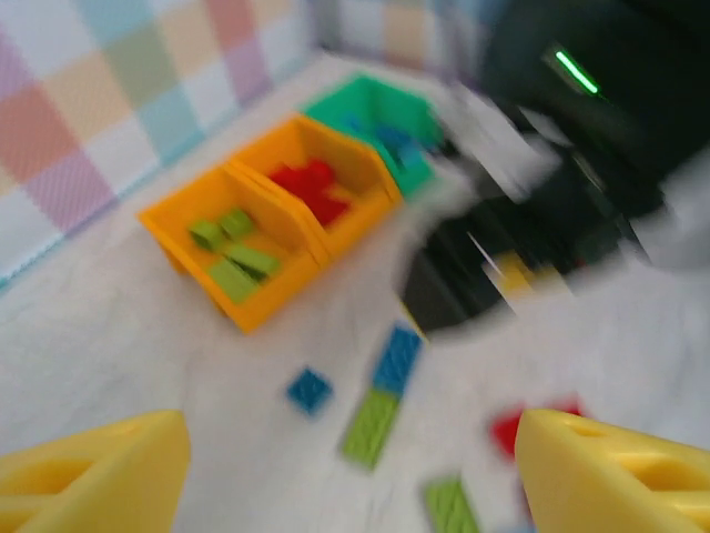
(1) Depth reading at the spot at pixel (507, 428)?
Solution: 14 in.
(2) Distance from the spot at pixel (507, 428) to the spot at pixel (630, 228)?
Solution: 8 in.
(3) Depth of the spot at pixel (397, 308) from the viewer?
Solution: 18 in.
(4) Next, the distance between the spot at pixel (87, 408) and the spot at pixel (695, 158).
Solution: 20 in.
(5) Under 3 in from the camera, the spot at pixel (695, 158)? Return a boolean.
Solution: False
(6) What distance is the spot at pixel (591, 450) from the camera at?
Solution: 3 in.
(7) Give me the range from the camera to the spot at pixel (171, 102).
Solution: 26 in.
